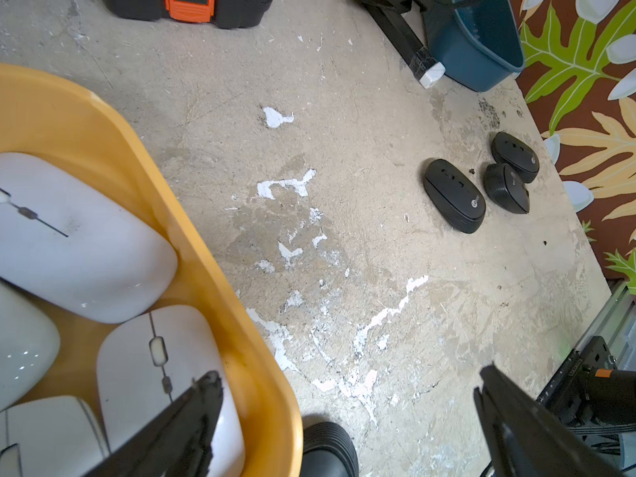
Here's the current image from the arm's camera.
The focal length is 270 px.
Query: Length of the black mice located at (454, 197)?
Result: About 92 mm, I think.
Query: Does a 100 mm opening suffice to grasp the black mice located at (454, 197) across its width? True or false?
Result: true
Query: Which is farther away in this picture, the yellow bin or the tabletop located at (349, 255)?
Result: The tabletop, by depth.
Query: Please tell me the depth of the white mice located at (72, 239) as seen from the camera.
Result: The camera is 144 mm from the white mice located at (72, 239).
